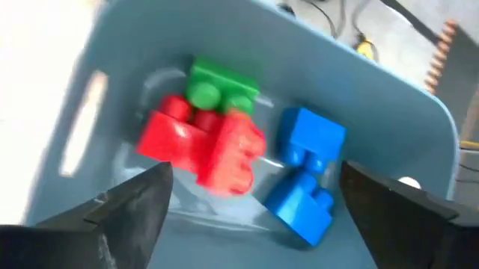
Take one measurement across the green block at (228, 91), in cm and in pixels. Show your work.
Physical size ≈ 6.6 cm
Edges: (188, 77), (255, 101)
Size in the image = √((255 − 188)² + (101 − 77)²) = 71 px
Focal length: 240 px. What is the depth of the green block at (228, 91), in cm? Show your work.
Distance from the camera = focal length × physical size ÷ size in the image = 240 × 6.6 ÷ 71 = 22.3 cm
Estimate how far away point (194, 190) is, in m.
0.245
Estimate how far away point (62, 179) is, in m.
0.124
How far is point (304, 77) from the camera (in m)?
0.202
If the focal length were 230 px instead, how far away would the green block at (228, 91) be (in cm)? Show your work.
Distance from the camera = focal length × physical size ÷ size in the image = 230 × 6.6 ÷ 71 = 21.4 cm
